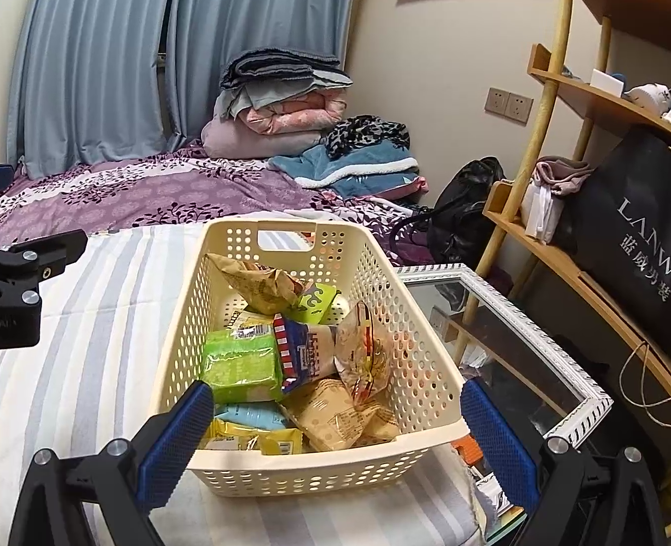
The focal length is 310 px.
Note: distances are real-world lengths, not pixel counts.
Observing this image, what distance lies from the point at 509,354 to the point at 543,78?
19.33 inches

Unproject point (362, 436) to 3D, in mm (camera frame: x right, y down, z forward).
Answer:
(21, 129, 220)

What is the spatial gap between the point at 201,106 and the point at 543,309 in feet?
5.602

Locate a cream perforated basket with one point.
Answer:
(324, 469)

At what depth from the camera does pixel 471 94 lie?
2.772ft

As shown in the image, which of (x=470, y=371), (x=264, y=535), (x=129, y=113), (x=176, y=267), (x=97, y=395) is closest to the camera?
(x=264, y=535)

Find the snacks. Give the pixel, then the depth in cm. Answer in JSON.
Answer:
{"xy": [289, 364], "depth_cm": 20.1}

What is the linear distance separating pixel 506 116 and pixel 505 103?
44mm

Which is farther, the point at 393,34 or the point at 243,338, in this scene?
the point at 393,34

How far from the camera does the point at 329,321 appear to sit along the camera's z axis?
0.375 meters

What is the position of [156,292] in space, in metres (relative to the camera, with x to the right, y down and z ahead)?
(-0.242, 0.023, 0.368)

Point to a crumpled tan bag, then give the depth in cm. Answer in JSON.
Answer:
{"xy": [254, 284], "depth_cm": 26.8}

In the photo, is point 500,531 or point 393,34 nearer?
point 500,531

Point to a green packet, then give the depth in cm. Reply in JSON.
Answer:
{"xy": [239, 369], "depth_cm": 20.8}

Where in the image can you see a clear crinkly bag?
[364,349]

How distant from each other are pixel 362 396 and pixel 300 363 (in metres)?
0.056

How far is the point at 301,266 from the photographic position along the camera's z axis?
387 millimetres

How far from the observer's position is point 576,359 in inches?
21.32

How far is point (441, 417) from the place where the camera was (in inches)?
7.55

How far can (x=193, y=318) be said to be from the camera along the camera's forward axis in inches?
8.99

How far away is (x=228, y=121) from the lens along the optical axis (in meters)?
1.195

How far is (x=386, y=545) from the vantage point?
158 mm
